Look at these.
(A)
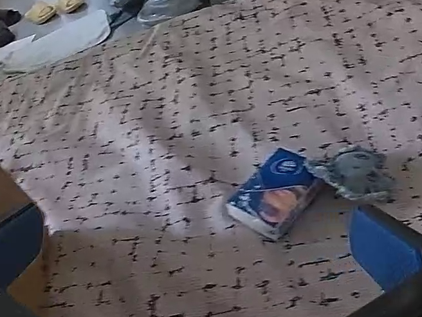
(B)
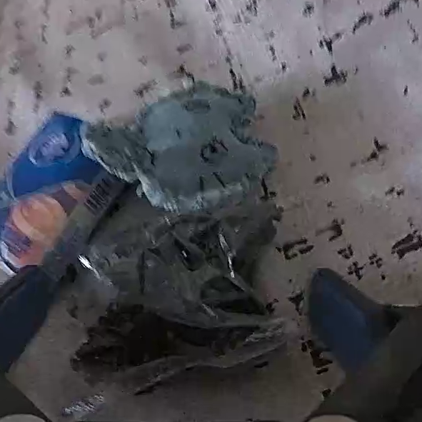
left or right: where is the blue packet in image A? right
